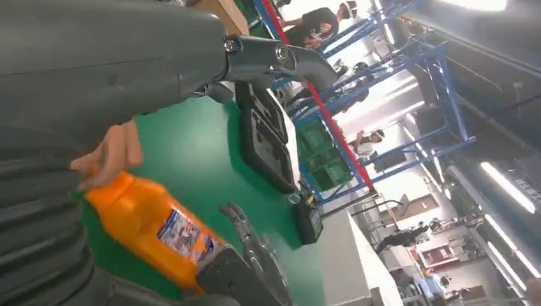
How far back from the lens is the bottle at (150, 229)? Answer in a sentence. In camera coordinates, the bottle at (150, 229) has a depth of 307 mm.
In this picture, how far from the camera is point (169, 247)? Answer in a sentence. The camera is separated from point (169, 247) by 317 mm.
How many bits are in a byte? Eight bits.
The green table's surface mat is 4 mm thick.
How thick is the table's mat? 4 mm
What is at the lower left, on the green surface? It is an orange bottle with a picture label.
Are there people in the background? Yes, several people.
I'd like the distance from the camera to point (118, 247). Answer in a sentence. From the lens, point (118, 247) is about 315 mm away.
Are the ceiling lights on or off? They are on.
